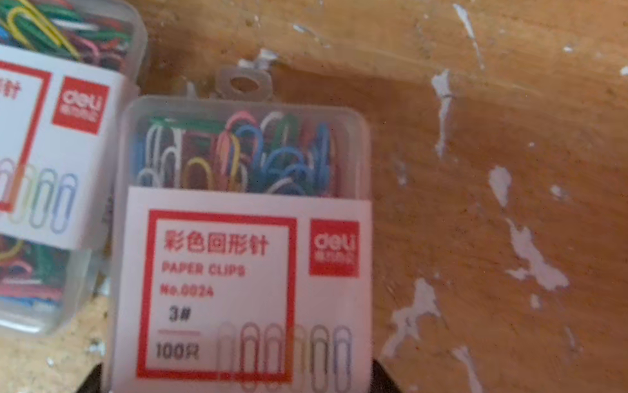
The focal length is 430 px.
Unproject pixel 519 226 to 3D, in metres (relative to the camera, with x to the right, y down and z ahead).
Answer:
(0.053, 0.006, 0.129)

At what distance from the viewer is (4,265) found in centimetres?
8.1

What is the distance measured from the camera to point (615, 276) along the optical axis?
0.438ft

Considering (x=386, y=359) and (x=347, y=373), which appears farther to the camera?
(x=386, y=359)

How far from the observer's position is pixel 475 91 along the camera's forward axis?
0.423 ft

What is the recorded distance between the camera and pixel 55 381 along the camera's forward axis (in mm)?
103

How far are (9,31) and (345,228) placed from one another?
0.08m

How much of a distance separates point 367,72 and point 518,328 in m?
0.07

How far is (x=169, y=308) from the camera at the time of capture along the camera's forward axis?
0.08 metres

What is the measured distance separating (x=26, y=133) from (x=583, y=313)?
14.3 centimetres

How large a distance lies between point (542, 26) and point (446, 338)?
0.09 m

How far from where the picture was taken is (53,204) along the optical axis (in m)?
0.08

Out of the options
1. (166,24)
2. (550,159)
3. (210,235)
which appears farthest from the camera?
(550,159)

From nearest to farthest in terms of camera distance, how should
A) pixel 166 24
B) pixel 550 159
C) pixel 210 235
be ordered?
1. pixel 210 235
2. pixel 166 24
3. pixel 550 159

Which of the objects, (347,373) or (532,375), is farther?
(532,375)

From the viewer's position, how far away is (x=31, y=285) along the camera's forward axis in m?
0.08

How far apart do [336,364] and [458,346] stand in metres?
0.05

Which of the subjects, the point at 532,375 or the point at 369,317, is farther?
the point at 532,375

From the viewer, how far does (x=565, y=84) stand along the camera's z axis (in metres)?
0.13

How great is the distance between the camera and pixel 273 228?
0.08 metres

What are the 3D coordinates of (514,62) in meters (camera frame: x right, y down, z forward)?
(0.055, -0.036, 0.132)

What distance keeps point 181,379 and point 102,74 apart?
58mm

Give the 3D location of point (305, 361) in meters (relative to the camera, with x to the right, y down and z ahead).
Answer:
(-0.003, 0.027, 0.082)
